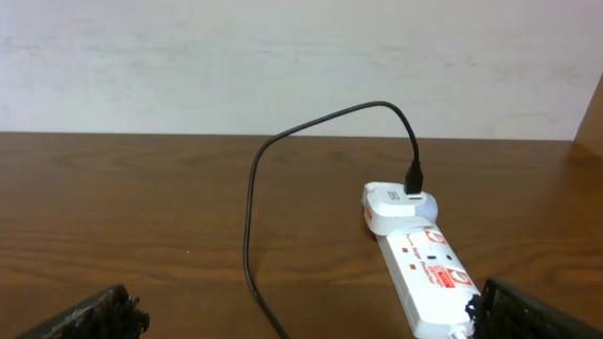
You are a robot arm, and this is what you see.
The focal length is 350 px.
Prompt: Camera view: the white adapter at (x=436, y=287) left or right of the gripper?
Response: Right

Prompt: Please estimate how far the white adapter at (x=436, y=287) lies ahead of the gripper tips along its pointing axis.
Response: 6.1 inches

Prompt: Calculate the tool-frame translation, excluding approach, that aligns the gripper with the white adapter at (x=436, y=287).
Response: Right: 4.5 inches; down: 4.8 inches

